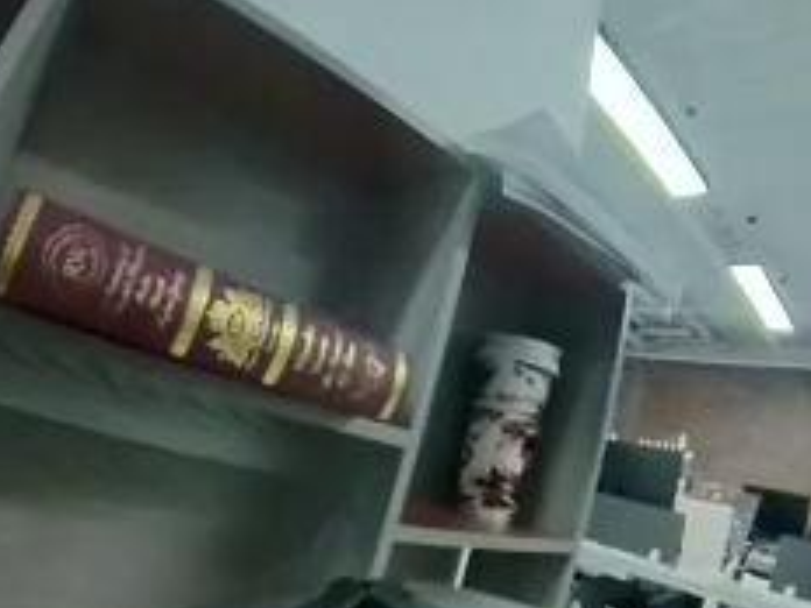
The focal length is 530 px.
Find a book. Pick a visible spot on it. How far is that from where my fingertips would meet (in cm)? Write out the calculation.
Where the fingertips would meet: at (411, 566), depth ≈ 11.0 cm
Book: at (61, 267), depth ≈ 18.6 cm
Ahead = object depth - fingertip depth = 18.6 - 11.0 = 7.6 cm
Right of the fingertips ≈ -12.9 cm
Down from the fingertips ≈ -7.5 cm
Distance = √(ahead² + right² + down²) = √(7.6² + (-12.9)² + (-7.5)²) = 16.7 cm
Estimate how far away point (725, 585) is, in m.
1.640
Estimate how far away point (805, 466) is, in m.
4.004
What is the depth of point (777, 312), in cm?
340.9
